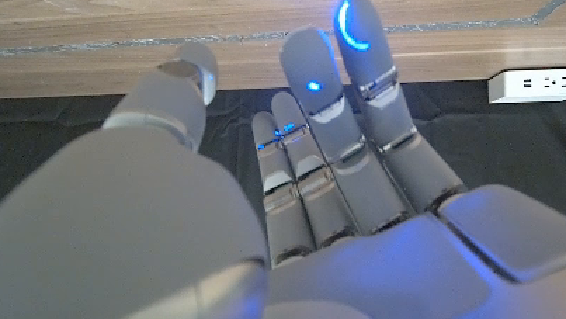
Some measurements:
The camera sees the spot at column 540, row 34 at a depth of 36 cm.
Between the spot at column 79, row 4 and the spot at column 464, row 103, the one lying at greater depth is the spot at column 464, row 103.
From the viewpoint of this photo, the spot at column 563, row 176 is 52 cm away.
